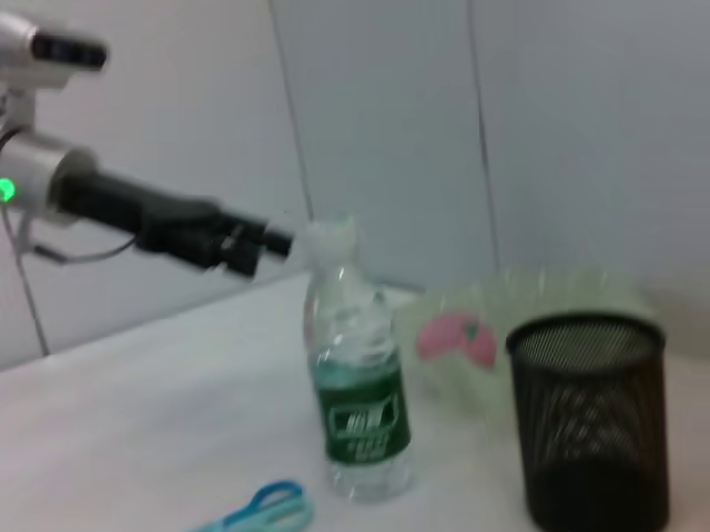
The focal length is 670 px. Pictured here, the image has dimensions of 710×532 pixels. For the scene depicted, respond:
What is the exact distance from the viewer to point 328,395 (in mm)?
419

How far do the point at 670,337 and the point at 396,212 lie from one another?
14.49 inches

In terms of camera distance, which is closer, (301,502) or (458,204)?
(301,502)

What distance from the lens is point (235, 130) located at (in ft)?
3.089

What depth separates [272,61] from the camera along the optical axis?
3.134ft

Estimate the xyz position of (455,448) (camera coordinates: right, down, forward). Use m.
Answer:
(0.067, 0.130, 0.483)

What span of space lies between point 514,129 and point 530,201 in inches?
2.77

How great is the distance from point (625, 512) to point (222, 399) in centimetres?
38.8

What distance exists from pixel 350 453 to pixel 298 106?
2.117 ft

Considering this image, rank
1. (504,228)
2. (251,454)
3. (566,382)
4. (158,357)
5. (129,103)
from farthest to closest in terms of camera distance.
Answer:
1. (129,103)
2. (158,357)
3. (504,228)
4. (251,454)
5. (566,382)

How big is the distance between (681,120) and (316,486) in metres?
0.376

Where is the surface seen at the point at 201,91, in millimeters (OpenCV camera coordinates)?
(-216, -236, 905)

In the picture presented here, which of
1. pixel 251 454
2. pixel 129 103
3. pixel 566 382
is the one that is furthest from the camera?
pixel 129 103

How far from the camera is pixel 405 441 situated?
1.423ft

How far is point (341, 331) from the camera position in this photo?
1.355 ft

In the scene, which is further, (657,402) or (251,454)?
(251,454)

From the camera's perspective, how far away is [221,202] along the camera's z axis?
3.107 feet

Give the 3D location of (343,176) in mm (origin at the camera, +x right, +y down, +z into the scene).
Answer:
(-26, -124, 915)

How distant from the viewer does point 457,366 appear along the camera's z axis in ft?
1.629

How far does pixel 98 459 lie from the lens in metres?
0.562

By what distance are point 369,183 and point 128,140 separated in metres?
0.314

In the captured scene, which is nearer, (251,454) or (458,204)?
(251,454)

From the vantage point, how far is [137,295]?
2.982ft
